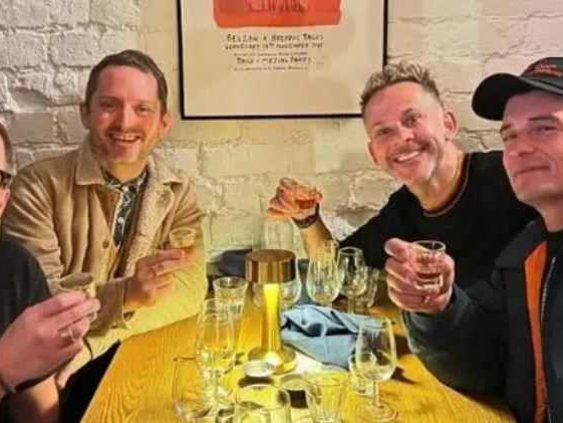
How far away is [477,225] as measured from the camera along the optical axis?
1.93m

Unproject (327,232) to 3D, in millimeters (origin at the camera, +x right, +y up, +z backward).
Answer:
(122, -56, -2112)

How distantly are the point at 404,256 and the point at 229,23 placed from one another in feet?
3.09

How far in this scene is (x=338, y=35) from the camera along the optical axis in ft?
6.95

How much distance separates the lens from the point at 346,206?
226 centimetres

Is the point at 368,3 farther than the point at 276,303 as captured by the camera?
Yes

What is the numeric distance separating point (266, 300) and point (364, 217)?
0.77 metres

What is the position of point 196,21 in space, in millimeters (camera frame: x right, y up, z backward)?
(-225, 501, -2090)

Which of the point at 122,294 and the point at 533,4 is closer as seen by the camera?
the point at 122,294

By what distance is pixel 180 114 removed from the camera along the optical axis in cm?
215

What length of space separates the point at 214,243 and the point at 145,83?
55cm

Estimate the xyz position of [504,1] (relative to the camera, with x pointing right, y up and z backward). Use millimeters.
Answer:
(593, 559, -2134)

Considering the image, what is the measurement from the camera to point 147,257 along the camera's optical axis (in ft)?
5.73

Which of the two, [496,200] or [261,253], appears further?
[496,200]

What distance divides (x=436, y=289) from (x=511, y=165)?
0.27 metres

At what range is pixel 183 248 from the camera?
69.7 inches

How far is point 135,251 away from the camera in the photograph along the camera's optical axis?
1954mm

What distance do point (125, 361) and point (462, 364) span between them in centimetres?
67

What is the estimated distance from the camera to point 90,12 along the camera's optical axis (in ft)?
6.85

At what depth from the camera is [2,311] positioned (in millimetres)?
1486

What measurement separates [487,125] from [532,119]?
2.58 feet
